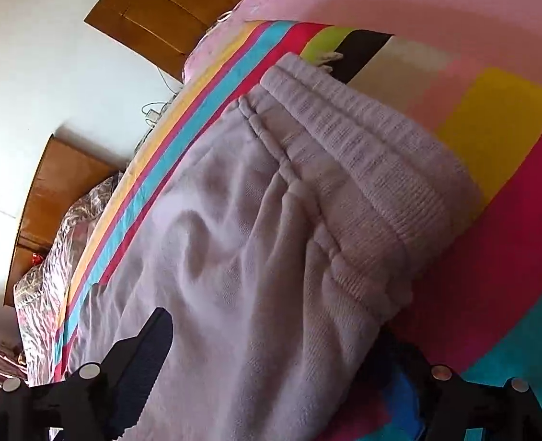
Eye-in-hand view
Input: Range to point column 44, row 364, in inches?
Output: About 48.0 inches.
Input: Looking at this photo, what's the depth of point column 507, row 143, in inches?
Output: About 3.8 inches.
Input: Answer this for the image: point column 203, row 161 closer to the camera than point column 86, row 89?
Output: Yes.
